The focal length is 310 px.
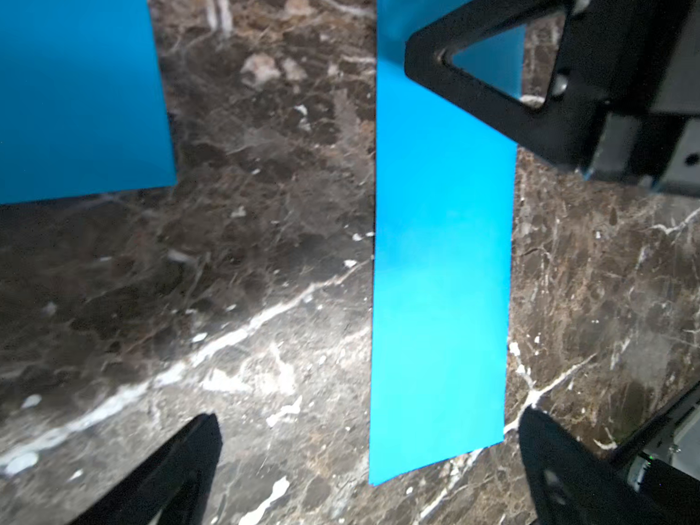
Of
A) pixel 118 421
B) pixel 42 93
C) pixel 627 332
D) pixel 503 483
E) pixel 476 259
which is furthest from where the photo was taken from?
pixel 627 332

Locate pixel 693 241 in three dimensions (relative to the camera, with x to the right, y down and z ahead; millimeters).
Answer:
(462, -27, 390)

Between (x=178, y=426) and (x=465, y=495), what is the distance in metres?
0.20

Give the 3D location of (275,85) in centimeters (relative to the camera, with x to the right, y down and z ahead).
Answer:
(-3.3, -7.5, 13.8)

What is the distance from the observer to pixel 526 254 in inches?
9.10

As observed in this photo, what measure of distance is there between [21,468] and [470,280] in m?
0.22

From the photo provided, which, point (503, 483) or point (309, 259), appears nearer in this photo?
point (309, 259)

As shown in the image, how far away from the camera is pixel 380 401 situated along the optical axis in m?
0.18

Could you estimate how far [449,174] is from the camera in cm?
18.8

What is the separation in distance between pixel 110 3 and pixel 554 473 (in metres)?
0.20

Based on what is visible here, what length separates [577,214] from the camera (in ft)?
0.84

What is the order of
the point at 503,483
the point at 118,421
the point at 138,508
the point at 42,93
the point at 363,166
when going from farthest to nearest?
the point at 503,483 > the point at 363,166 > the point at 118,421 > the point at 42,93 > the point at 138,508

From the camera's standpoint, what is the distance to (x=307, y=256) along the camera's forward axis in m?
0.15

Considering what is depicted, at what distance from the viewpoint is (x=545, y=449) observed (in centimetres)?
8.2

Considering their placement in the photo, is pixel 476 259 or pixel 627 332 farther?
pixel 627 332

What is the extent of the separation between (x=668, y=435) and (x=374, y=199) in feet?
1.64

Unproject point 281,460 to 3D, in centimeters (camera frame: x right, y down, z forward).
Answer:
(-3.4, 9.3, 16.1)

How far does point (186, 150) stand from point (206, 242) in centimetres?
3.5

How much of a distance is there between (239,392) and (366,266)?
84 millimetres

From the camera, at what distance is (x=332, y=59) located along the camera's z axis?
14.8 cm

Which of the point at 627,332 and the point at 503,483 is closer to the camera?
the point at 503,483

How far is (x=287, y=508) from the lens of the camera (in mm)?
166

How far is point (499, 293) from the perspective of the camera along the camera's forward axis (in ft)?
0.72
